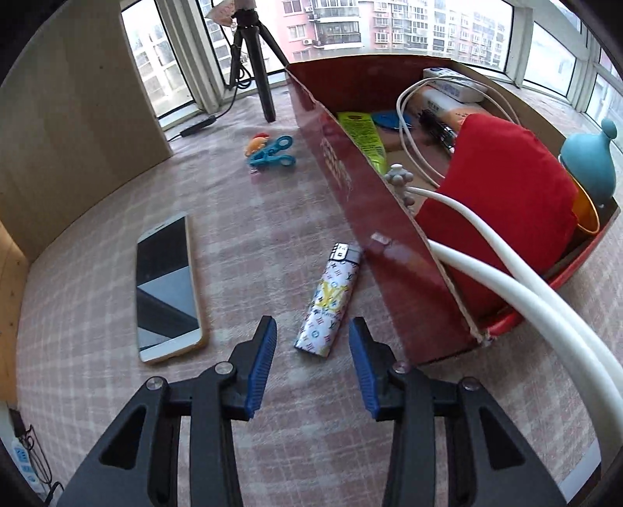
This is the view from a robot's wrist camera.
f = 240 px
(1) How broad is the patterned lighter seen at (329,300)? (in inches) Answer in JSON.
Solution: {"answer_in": 0.9}
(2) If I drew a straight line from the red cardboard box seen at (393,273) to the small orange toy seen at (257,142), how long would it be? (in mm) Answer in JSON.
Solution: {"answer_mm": 215}
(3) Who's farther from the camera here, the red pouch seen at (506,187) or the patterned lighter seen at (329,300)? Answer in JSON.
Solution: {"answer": "patterned lighter"}
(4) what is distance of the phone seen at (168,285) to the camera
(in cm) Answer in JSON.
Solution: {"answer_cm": 17.9}
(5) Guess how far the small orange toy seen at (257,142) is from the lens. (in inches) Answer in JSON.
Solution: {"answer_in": 9.6}
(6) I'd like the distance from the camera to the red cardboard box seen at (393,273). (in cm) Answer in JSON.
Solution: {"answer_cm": 12.0}
